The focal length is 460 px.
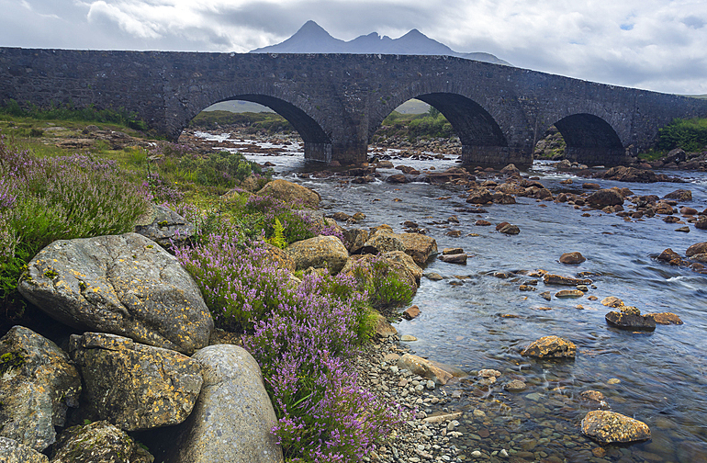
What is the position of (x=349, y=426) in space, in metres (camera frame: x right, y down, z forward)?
(-0.03, 1.57, 3.65)

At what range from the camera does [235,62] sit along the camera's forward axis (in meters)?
26.5

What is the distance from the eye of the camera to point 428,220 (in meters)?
16.0

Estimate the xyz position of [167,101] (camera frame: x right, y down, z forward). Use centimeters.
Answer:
(-965, -674, 2523)

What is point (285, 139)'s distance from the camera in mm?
58588

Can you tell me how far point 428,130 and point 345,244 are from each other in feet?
159

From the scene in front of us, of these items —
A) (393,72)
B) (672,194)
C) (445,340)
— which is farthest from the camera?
(393,72)

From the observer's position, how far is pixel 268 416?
337 centimetres

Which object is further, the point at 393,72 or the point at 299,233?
the point at 393,72

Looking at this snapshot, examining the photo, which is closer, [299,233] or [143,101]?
[299,233]

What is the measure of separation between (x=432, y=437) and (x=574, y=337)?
142 inches

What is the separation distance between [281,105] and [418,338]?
26387mm

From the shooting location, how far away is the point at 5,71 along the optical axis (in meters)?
22.8

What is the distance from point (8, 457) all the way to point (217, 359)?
4.48 ft

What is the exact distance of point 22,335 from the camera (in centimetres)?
292

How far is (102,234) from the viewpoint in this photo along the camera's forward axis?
423 cm

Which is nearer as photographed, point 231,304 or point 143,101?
point 231,304

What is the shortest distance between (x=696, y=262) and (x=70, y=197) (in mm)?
13372

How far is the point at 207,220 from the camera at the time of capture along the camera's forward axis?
6715mm

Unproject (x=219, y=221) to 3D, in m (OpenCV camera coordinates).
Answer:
(-1.91, -0.13, 6.83)

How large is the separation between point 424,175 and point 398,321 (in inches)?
877

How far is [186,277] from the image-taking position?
4226mm

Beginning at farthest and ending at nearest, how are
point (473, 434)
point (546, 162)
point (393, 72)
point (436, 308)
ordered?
1. point (546, 162)
2. point (393, 72)
3. point (436, 308)
4. point (473, 434)
